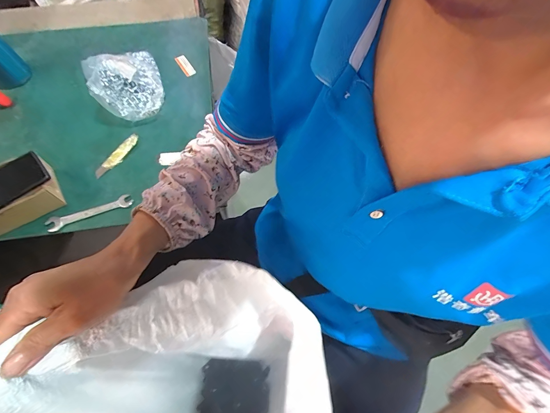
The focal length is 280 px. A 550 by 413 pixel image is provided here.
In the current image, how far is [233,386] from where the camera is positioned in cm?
83.2

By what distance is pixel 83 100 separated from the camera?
0.64 metres

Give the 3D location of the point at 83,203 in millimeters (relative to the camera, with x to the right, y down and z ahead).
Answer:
(-338, -5, 489)

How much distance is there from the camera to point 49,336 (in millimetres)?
214

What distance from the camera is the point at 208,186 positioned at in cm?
33.9

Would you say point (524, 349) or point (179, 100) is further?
point (179, 100)

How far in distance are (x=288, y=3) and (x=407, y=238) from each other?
0.649ft

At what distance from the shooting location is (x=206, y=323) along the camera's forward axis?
13.43 inches

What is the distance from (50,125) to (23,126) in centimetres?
5.0

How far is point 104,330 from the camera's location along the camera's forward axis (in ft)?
0.82

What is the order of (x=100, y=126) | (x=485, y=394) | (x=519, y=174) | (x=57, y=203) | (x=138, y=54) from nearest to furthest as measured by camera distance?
(x=519, y=174) → (x=485, y=394) → (x=57, y=203) → (x=100, y=126) → (x=138, y=54)

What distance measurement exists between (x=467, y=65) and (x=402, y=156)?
5.8cm

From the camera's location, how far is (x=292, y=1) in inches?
7.78

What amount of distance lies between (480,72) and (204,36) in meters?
0.77

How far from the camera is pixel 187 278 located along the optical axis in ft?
1.01

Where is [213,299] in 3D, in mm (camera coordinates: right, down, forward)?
(-74, 112, 335)

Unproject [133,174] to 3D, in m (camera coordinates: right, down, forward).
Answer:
(-0.279, -0.063, 0.550)

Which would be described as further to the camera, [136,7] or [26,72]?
[136,7]

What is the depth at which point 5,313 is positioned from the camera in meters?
0.20

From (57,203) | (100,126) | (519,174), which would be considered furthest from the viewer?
(100,126)

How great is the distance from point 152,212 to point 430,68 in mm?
260

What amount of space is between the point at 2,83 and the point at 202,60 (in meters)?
0.43
